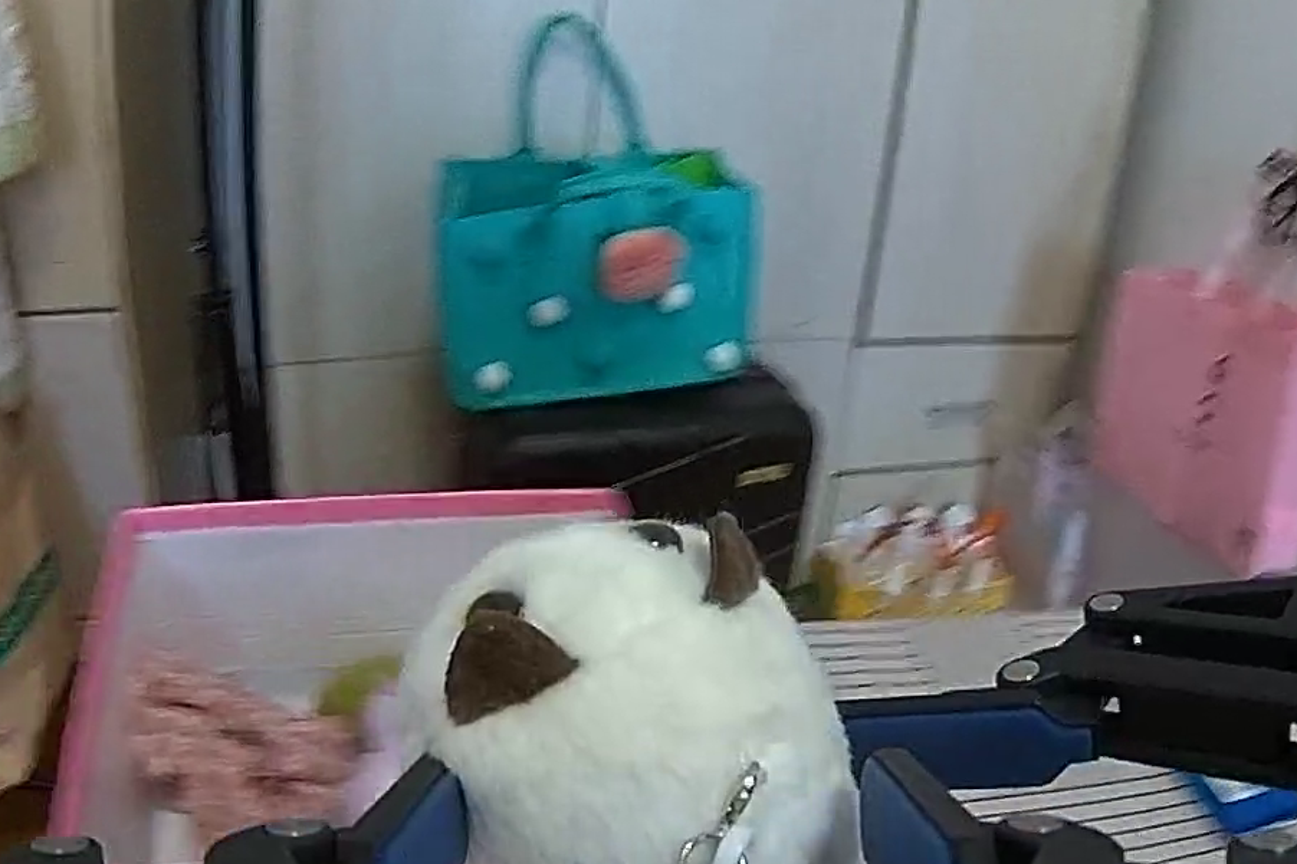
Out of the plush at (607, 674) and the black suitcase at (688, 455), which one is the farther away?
the black suitcase

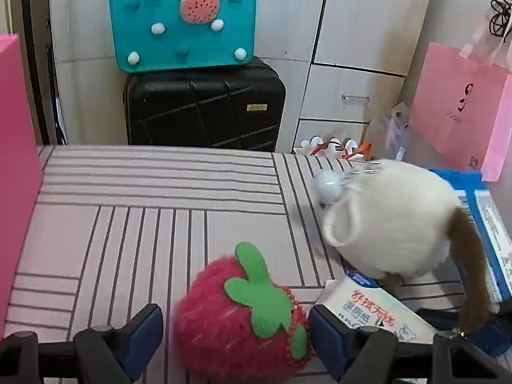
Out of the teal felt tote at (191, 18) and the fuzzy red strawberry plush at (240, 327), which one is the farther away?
the teal felt tote

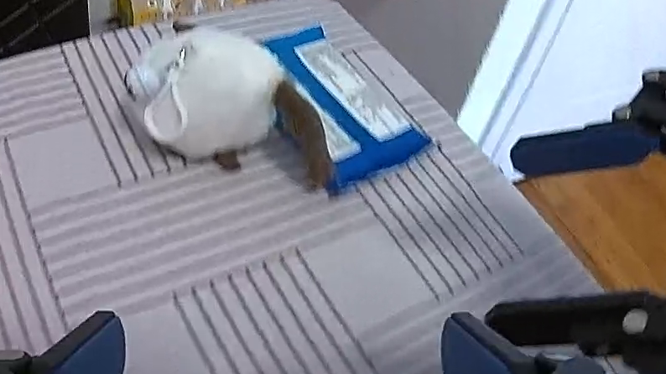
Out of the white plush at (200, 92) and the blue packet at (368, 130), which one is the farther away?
the blue packet

